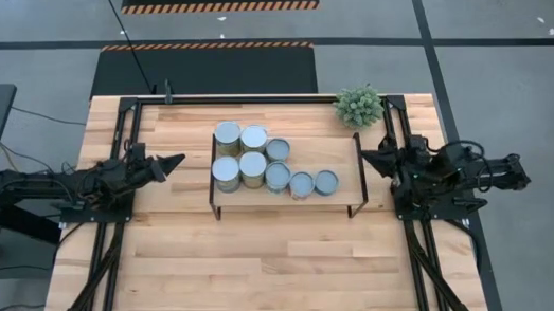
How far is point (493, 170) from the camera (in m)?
0.841
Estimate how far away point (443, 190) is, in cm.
89.3
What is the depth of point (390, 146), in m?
0.808
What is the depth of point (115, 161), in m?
0.806
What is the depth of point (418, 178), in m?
0.803
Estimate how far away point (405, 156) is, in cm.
79.4
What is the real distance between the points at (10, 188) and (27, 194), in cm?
6.2
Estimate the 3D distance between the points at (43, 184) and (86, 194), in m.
0.105
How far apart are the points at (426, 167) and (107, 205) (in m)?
0.821
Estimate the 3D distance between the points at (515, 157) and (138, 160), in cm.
97.8
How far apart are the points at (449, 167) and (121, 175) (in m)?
0.749
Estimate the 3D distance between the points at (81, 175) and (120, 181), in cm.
12.7
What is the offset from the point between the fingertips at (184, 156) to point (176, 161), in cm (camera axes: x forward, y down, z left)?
-2.1, 1.4, 1.9
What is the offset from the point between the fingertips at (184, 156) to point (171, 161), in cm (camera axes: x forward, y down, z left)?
-2.9, 1.4, 3.1
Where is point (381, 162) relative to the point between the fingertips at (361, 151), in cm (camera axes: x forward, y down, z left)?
-0.4, 2.5, -4.7
